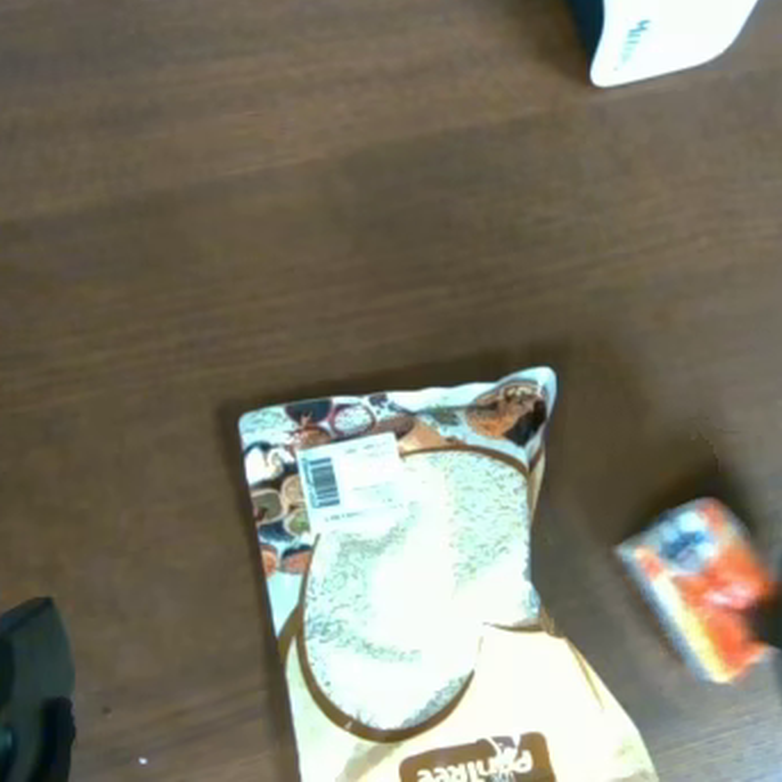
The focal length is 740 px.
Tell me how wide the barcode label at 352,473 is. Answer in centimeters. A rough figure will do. 5 cm
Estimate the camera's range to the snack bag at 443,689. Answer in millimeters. 341 mm
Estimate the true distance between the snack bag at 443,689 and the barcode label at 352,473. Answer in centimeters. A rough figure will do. 11 cm
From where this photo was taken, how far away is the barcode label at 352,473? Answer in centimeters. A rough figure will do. 36 cm
